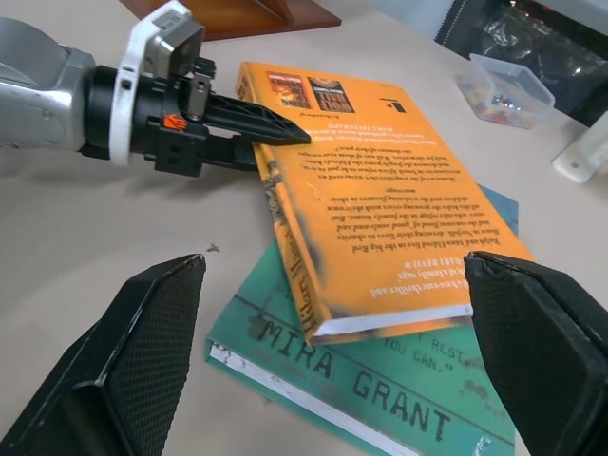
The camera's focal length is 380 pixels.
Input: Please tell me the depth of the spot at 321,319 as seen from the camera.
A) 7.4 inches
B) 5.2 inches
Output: A)
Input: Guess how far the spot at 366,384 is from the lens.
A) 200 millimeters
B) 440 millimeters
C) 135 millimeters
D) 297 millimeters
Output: A)
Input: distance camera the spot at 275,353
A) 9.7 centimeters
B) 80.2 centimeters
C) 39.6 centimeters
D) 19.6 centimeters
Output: D)
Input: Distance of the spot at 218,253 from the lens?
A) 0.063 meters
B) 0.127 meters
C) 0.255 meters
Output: C)
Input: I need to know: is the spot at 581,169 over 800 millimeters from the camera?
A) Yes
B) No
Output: B)
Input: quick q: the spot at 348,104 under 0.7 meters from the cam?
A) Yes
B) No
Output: A)
